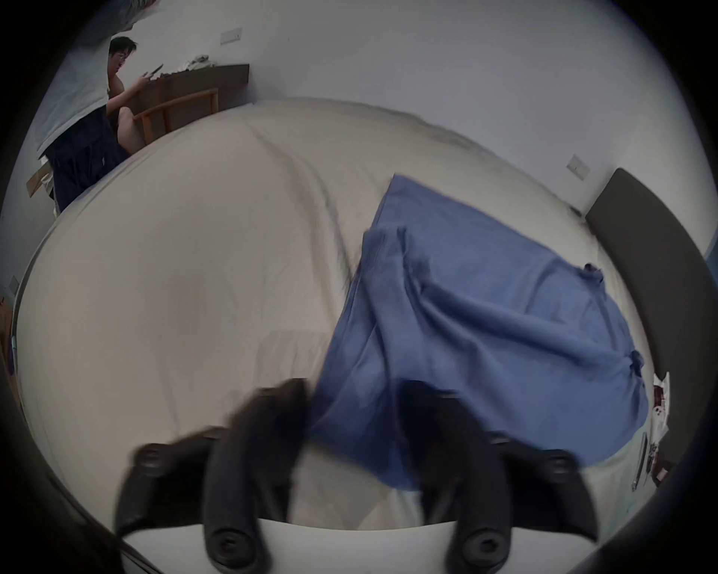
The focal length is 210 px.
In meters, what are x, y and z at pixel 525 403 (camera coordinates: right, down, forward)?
(0.139, 0.096, 0.125)

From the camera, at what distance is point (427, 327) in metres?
0.16

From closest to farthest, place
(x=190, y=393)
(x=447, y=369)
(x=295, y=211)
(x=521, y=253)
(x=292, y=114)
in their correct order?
(x=190, y=393) → (x=447, y=369) → (x=295, y=211) → (x=521, y=253) → (x=292, y=114)

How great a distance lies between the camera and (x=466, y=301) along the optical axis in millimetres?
166

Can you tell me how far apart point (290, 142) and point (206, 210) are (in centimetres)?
22.9

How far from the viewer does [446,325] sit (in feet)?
0.51

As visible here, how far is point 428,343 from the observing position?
14.8cm

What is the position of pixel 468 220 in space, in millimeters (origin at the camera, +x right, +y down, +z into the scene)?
(143, -89, 249)

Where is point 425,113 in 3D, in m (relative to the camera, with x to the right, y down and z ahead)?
(0.330, -0.871, 0.792)

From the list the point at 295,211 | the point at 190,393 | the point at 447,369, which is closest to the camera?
the point at 190,393

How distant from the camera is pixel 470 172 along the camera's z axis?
1.376 feet

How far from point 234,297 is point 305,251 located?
66 mm

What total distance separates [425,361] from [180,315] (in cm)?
17.4

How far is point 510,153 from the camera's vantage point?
31.26 inches

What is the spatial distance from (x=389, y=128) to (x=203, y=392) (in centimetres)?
72.1

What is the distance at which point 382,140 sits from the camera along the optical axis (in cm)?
41.4

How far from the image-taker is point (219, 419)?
86mm

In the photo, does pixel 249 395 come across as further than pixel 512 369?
No

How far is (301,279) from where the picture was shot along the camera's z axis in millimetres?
149

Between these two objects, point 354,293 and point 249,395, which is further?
point 354,293

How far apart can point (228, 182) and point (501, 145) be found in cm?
123.6

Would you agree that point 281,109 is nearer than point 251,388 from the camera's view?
No

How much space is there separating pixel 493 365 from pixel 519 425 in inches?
2.30
